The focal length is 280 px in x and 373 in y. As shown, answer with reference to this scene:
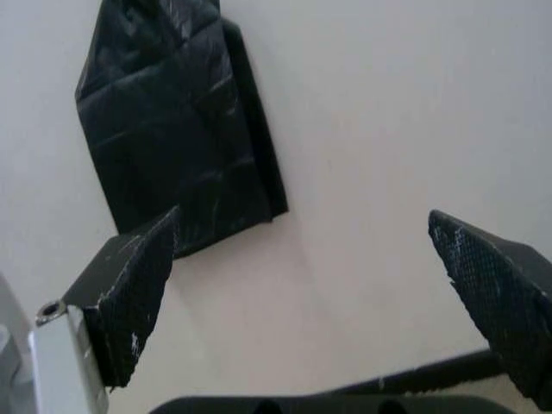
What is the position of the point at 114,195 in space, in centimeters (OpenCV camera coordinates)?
(-28.0, -1.9, 48.9)

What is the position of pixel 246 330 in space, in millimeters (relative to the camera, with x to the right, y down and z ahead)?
(-60, 202, 624)

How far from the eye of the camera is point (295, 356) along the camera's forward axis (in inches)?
24.69

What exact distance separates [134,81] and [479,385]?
0.799 m

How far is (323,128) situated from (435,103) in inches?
7.32

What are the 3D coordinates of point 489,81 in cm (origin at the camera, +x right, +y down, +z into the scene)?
(34.4, -15.3, 43.9)

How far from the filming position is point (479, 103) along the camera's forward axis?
0.450 meters

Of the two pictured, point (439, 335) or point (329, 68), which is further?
point (439, 335)

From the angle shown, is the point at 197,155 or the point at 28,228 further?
the point at 28,228

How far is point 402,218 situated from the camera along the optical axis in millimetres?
514

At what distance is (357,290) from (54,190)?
25.38 inches

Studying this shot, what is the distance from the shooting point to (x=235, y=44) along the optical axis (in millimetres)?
432

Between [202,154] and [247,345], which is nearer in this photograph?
[202,154]

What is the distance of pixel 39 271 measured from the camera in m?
0.640

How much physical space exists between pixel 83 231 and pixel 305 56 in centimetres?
53.3

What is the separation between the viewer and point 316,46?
453 millimetres

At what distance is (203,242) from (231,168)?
120 mm

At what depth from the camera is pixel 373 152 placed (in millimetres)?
488

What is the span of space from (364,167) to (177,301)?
44.8 centimetres

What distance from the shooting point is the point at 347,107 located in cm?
47.3

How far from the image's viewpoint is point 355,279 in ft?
1.831
